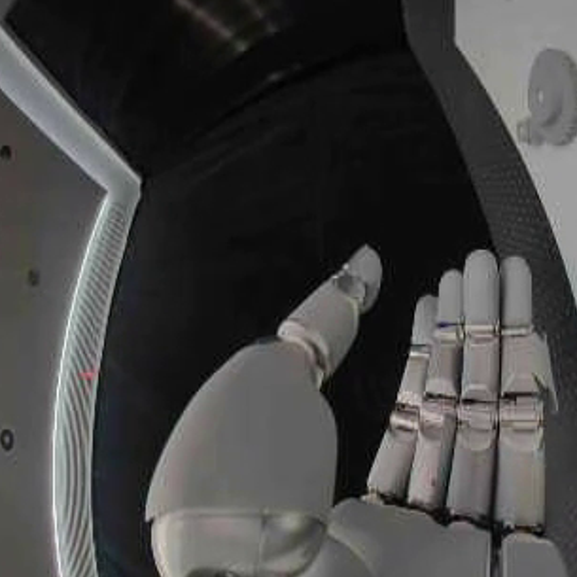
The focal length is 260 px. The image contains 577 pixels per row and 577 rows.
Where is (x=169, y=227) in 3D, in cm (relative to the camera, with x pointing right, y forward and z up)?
(-70.2, 148.6, 29.9)

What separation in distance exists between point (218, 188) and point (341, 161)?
2.218 feet

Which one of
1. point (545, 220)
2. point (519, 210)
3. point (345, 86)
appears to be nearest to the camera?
point (545, 220)

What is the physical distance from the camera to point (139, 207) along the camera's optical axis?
2.00m

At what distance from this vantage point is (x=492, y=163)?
26.5 centimetres

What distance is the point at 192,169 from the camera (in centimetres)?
166.3

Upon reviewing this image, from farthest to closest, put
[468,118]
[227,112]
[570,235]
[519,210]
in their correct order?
1. [227,112]
2. [468,118]
3. [519,210]
4. [570,235]

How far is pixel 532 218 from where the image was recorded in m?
0.19

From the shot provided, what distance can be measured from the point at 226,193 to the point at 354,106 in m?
0.67

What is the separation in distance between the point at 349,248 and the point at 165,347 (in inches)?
32.77

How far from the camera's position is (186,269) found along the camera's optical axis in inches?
47.26

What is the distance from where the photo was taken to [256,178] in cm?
119.0

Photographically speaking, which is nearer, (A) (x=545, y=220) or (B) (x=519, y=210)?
(A) (x=545, y=220)

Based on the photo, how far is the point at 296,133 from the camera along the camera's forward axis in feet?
3.95

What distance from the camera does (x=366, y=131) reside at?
3.167 ft

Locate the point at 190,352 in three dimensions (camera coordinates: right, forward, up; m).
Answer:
(-0.385, 0.974, -0.182)

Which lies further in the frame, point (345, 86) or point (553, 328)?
point (345, 86)

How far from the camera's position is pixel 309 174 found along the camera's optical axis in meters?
1.02

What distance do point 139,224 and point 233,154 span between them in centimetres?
92.5

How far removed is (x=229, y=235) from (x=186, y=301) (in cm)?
28.8

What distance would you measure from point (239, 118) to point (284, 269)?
1.19m

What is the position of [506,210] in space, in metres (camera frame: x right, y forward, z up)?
(0.268, 0.253, 0.096)

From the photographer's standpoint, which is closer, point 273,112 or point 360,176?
point 360,176
